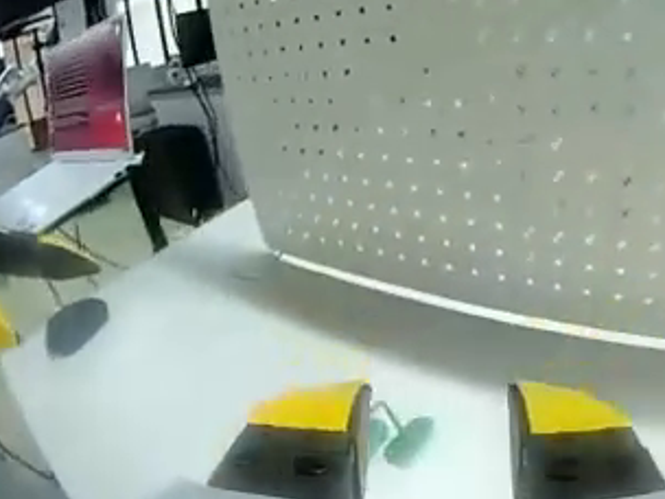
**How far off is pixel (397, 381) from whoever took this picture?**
14.8 in

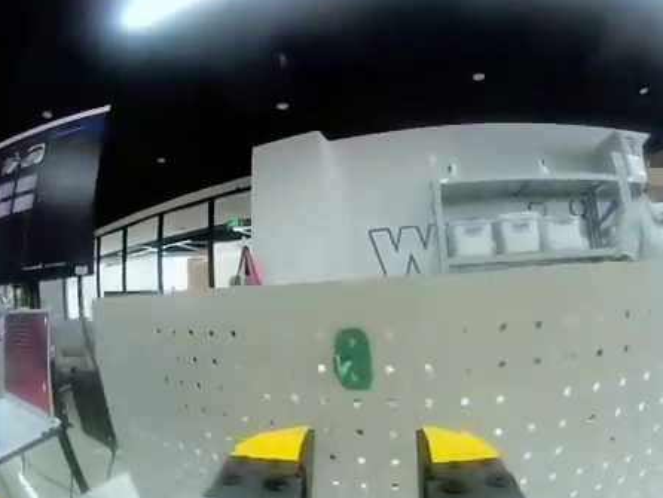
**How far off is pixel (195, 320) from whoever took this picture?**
10.2 in

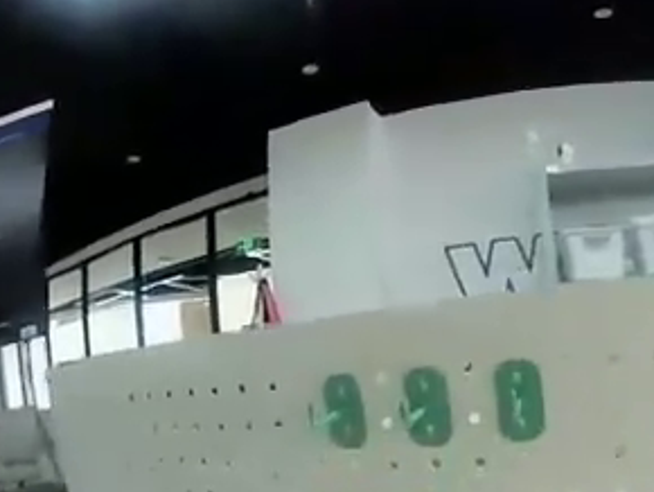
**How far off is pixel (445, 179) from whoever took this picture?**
111.9 in

